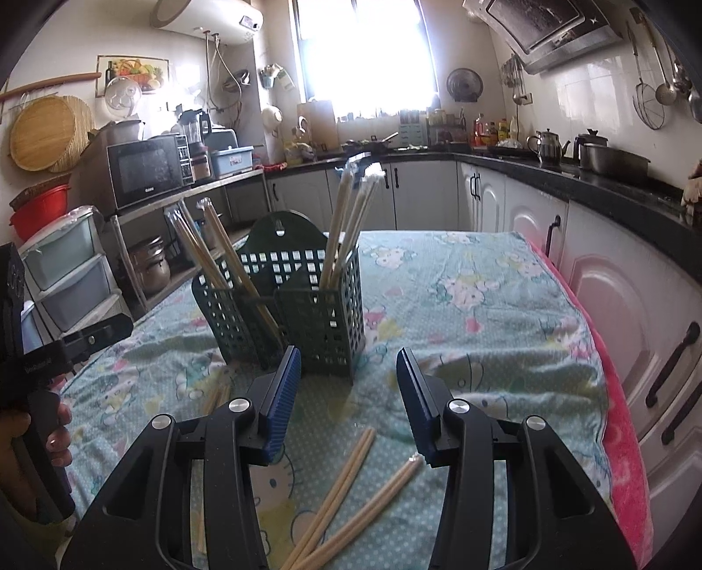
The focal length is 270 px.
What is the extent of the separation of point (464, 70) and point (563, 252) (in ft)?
6.463

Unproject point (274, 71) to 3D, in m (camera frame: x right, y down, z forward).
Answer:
(-0.604, -1.768, 1.604)

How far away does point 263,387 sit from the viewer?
0.089 metres

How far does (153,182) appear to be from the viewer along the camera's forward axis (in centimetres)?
83.9

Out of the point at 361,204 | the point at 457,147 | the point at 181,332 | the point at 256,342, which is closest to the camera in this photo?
the point at 361,204

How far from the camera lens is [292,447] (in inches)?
7.94

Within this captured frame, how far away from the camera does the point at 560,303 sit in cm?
31.1

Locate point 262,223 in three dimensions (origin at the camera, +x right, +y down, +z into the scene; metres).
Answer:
(-0.099, -0.074, 0.291)

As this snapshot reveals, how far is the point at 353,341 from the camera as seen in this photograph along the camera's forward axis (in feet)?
0.868

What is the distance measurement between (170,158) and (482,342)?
4.289 ft

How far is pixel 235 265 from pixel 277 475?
0.201 metres

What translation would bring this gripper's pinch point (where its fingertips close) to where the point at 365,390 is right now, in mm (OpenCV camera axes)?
(16, 63, 120)

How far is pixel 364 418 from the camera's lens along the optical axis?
0.730ft

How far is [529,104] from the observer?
1129 mm

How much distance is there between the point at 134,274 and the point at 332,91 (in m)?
2.083

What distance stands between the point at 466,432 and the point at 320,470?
0.549ft

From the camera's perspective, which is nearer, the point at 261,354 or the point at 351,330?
the point at 351,330

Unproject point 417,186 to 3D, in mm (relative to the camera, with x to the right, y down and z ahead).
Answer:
(419, -628, 1534)

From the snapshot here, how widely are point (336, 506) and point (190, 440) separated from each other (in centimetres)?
14.9

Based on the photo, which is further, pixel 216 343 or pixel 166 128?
pixel 166 128

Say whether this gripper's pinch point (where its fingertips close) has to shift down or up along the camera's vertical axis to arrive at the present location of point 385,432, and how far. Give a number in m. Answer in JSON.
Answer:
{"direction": "down", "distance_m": 0.087}

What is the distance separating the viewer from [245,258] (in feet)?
1.036

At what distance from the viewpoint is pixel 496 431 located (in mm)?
66

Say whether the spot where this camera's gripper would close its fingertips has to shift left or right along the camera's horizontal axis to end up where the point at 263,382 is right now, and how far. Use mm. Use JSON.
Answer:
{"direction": "left", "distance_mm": 33}

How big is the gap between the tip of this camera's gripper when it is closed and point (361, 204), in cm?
10.8

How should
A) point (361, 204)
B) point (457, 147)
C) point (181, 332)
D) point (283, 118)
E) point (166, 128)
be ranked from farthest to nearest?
1. point (283, 118)
2. point (457, 147)
3. point (166, 128)
4. point (181, 332)
5. point (361, 204)

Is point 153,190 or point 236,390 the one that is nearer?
point 236,390
